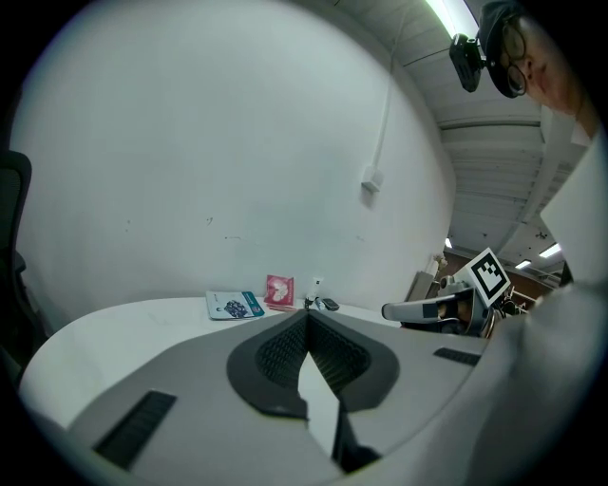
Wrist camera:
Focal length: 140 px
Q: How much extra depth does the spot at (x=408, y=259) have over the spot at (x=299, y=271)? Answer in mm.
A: 405
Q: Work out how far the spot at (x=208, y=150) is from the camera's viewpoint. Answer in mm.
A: 307
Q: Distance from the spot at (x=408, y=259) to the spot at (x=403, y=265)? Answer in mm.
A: 73
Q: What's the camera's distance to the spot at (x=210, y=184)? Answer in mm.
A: 332
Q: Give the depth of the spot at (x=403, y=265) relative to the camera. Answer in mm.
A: 898
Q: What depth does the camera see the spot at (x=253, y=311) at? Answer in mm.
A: 360
